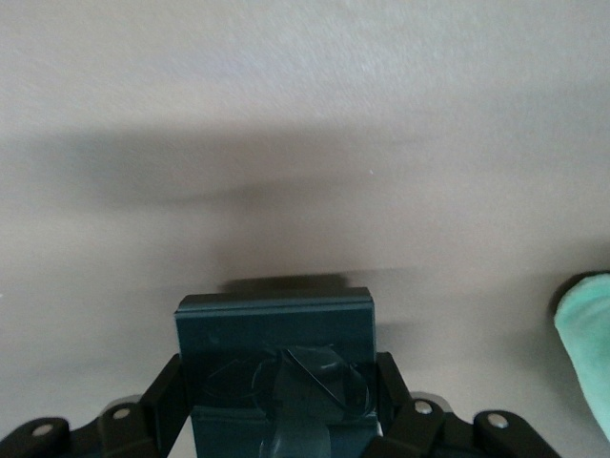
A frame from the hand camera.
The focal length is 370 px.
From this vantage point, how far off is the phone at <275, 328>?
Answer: 12.7 centimetres
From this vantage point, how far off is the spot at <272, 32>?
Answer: 12.5 centimetres
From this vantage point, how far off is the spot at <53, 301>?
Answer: 15.3 centimetres
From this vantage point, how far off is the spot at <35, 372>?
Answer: 16.3 centimetres
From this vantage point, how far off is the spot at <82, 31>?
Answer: 12.3 centimetres
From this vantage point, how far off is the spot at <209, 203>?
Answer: 14.3 centimetres
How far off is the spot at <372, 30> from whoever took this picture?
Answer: 12.6 centimetres
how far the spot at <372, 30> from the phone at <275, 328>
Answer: 10.8 centimetres
